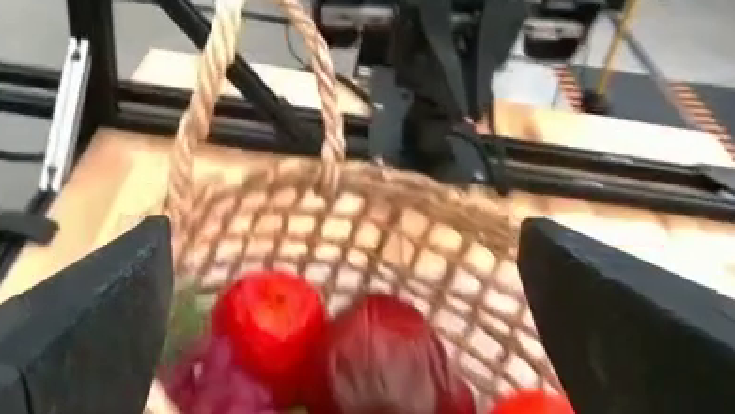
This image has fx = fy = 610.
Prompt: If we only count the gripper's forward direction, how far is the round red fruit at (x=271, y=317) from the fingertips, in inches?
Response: Roughly 7.6 in.

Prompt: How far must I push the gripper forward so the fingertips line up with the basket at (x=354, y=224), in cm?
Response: Roughly 25.6 cm.

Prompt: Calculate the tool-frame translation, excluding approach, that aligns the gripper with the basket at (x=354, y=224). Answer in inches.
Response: 0.9 in right, 5.4 in down.

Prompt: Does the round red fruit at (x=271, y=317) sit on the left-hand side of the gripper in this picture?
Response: Yes.

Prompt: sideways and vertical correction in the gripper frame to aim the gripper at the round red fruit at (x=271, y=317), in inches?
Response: 1.1 in left, 6.4 in down.

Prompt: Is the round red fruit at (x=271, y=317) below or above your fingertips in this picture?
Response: Below.

